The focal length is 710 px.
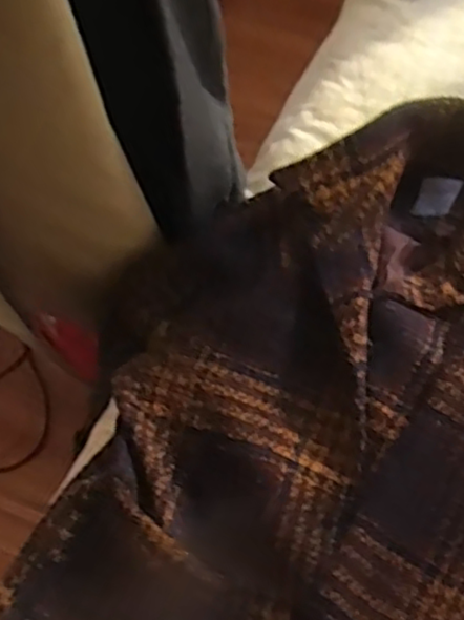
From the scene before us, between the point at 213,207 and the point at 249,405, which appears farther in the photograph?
the point at 213,207

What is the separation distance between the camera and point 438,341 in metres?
0.702

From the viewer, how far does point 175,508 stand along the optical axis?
652 millimetres

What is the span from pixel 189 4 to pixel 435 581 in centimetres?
56.6

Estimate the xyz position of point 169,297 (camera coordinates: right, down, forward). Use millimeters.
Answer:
(-62, -10, 777)

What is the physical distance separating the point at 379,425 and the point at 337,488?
73 mm

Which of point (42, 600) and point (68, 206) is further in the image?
point (68, 206)

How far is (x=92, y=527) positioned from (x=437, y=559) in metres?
0.316

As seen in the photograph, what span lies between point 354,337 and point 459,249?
6.24 inches

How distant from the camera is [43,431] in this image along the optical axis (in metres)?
1.281

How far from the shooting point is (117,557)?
0.645m

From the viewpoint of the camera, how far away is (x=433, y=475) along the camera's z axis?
2.074 ft

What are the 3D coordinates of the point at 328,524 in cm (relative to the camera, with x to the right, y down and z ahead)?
(8.9, 19.9, 63.9)

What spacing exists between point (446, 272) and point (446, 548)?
290mm

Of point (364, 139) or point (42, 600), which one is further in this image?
point (364, 139)

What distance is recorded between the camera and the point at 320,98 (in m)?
0.904

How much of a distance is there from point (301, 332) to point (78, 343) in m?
0.524

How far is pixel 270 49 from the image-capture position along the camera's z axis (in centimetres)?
157.3

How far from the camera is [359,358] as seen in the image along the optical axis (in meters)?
0.676

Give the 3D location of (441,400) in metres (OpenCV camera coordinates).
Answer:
(0.201, 0.088, 0.659)

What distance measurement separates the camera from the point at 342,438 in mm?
682
